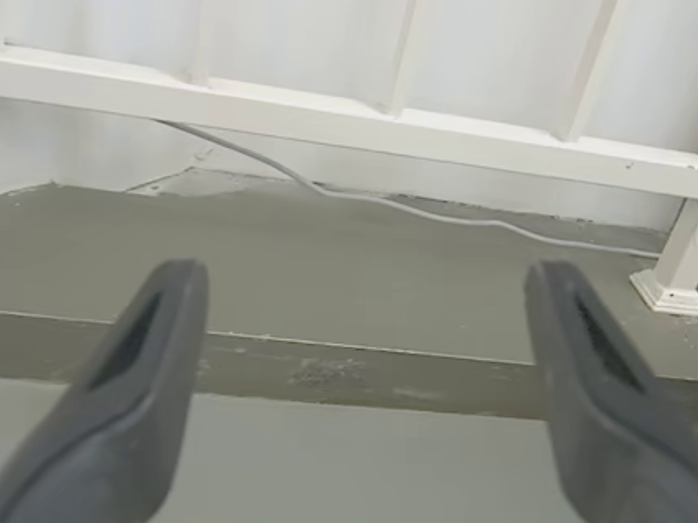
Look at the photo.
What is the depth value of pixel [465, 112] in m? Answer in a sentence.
The camera is 1.058m from pixel [465, 112].

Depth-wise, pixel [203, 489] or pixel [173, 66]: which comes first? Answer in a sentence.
It's pixel [203, 489].

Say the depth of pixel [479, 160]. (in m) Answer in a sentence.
That's 0.811m.

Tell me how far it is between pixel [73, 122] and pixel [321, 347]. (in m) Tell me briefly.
Somewhere around 0.387m.

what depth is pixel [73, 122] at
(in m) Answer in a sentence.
The depth is 0.885m.

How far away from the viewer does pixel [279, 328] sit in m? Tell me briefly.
0.765m.

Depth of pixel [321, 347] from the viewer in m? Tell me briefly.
Somewhere near 0.761m.

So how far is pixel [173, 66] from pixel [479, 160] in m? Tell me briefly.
About 0.396m apart.

